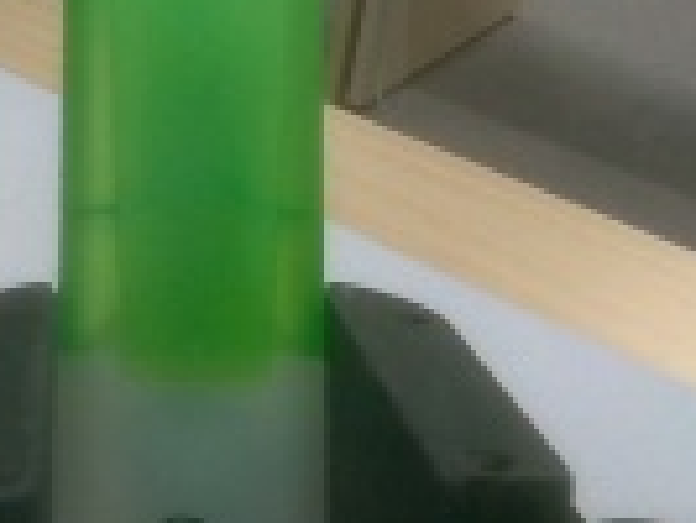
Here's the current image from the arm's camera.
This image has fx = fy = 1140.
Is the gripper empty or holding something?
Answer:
Holding something
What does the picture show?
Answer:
A blurry close-up of a translucent green object, possibly a highlighter, between two dark gripper fingers.
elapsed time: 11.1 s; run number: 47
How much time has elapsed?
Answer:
11.1 seconds have elapsed.
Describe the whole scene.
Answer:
A translucent green object with a pale greyish lower part stands out in front, between two dark gripper fingers. Behind it are a pale surface and a light wood-coloured strip running diagonally. A grey area and part of a brownish object are visible at the upper right.
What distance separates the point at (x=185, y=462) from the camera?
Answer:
8.4 centimeters
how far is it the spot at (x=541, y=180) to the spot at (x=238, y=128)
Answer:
173.2 centimeters
